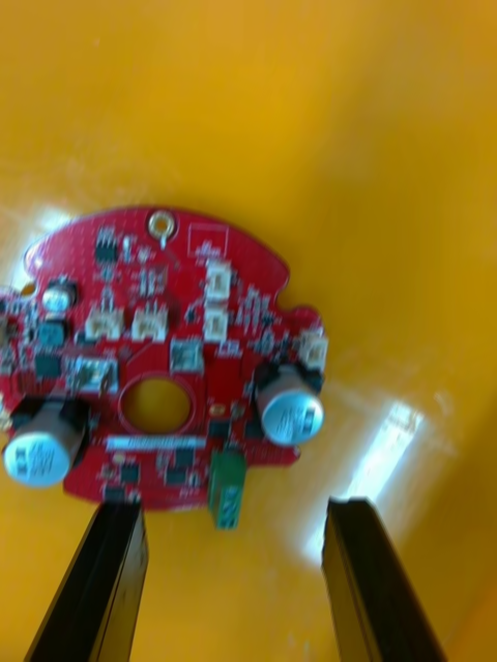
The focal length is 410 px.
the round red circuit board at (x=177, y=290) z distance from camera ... 10 cm
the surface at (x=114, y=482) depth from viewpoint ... 12 cm
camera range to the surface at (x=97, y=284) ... 10 cm
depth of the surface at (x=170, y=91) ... 11 cm
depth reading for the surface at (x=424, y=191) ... 12 cm
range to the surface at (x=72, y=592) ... 7 cm
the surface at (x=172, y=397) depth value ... 12 cm
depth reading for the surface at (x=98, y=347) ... 11 cm
